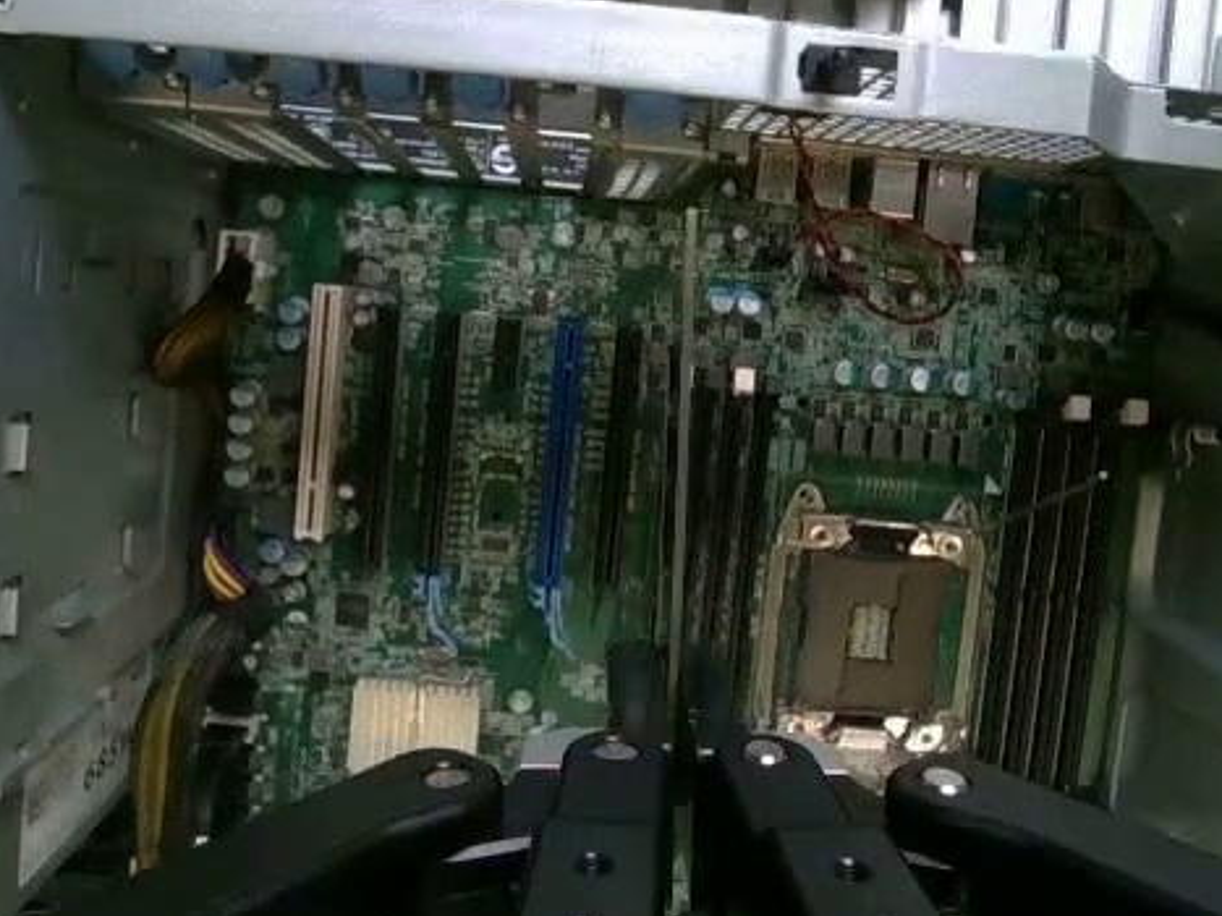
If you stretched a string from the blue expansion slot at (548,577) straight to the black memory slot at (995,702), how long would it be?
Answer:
That's roughly 17.0 centimeters.
